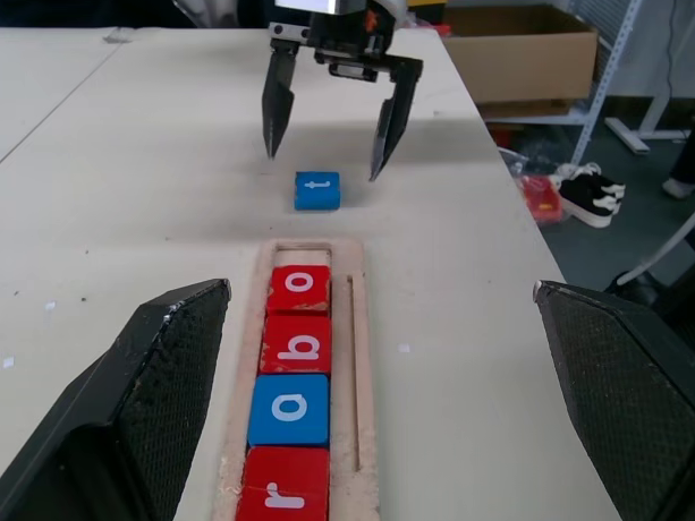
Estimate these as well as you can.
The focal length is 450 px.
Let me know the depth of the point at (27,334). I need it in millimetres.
Around 207 millimetres
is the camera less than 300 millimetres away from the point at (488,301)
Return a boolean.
True
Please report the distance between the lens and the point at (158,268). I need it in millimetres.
Around 244 millimetres
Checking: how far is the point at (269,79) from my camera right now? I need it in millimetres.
Around 293 millimetres
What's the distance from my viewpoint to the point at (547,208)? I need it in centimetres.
Around 131.7 centimetres
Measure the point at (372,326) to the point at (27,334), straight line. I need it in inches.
Around 6.5 inches
